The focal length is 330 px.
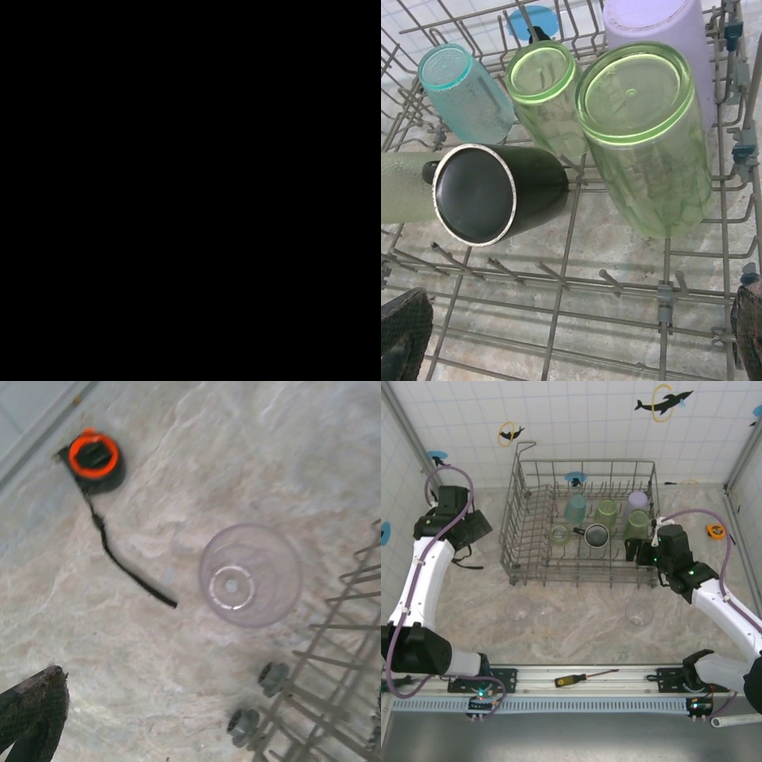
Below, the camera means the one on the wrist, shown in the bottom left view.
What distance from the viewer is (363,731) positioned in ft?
0.998

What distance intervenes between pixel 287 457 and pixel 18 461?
0.309m

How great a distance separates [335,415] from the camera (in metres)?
0.386

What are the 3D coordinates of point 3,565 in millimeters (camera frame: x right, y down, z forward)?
(-180, -6, 333)

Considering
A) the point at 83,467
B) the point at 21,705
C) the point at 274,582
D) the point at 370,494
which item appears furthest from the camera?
the point at 370,494

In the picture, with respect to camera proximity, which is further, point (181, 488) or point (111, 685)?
point (181, 488)

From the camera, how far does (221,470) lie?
1.195 feet

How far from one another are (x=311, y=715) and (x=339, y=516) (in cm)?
21.9

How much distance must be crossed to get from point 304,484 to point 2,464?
0.345 meters

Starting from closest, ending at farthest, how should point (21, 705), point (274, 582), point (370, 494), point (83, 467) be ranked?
point (21, 705)
point (83, 467)
point (274, 582)
point (370, 494)

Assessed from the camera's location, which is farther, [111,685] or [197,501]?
[197,501]

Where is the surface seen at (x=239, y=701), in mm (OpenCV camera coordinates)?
(49, 129, 324)

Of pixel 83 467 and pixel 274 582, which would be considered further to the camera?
pixel 274 582

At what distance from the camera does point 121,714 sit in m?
0.316

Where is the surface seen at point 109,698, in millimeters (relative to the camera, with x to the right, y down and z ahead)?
(-75, 120, 317)

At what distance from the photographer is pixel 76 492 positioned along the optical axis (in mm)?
350

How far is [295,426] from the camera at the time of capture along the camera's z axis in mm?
380

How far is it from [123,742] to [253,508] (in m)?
0.268

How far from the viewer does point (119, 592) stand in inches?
13.20

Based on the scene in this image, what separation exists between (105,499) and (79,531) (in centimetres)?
4.2

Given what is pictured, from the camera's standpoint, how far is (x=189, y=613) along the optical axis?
33.6cm

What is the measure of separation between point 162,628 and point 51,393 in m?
0.304

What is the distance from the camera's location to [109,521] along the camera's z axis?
347 mm
